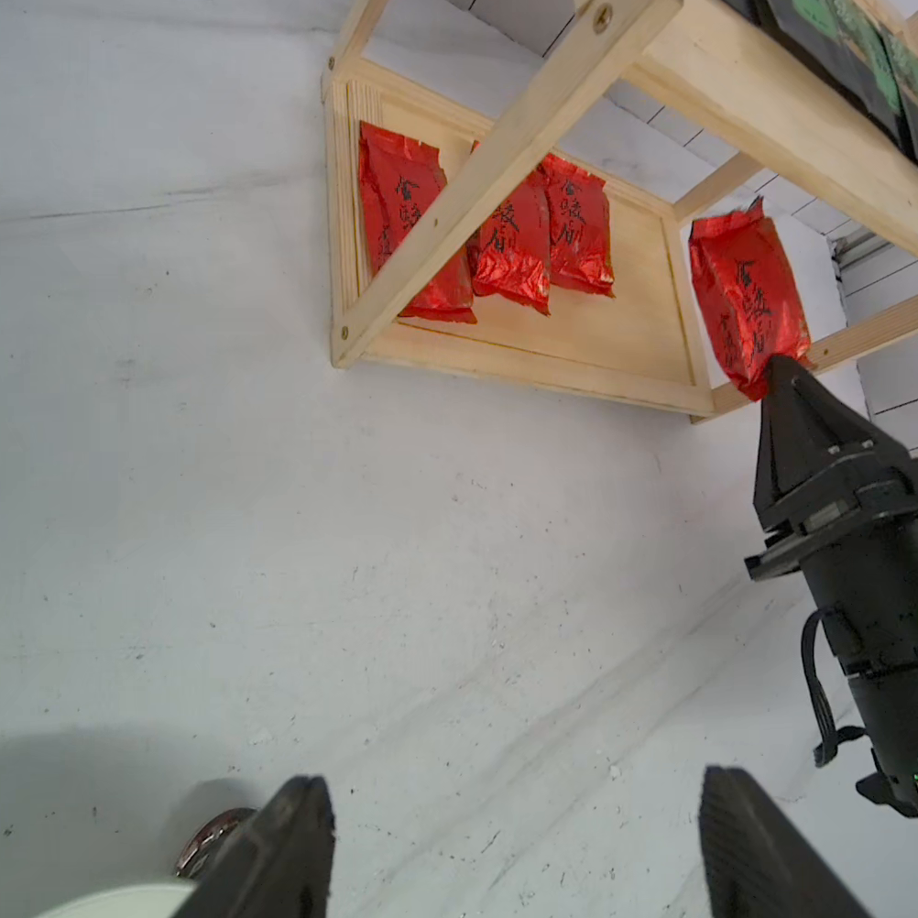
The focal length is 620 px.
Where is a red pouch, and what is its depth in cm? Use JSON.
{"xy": [747, 304], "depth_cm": 31.3}
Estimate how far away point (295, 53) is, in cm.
36.8
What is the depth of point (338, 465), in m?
0.31
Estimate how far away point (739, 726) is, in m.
0.44
